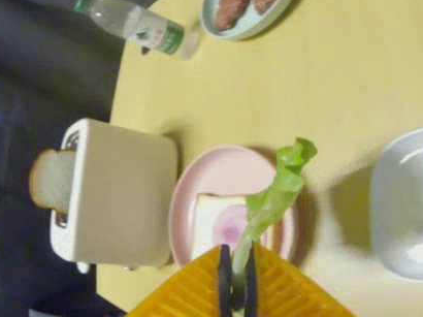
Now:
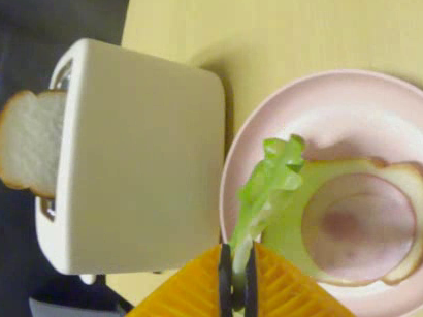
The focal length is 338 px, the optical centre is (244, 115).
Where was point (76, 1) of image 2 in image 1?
[77, 67]
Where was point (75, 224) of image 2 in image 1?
[80, 239]
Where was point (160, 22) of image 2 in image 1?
[138, 99]
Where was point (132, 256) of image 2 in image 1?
[113, 255]
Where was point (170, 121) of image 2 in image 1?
[140, 172]
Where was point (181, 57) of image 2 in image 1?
[151, 127]
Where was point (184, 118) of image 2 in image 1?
[149, 170]
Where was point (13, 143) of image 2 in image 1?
[42, 179]
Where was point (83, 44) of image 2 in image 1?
[85, 123]
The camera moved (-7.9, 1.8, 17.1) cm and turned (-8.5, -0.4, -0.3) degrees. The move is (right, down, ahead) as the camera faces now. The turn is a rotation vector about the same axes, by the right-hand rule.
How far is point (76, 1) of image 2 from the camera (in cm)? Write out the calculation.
Same point in image 1: (77, 67)
Lens distortion: too large to triangulate
Depth: about 76.0 cm
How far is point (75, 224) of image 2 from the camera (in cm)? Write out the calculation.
Same point in image 1: (80, 239)
Lens distortion: too large to triangulate
Depth: about 21.7 cm
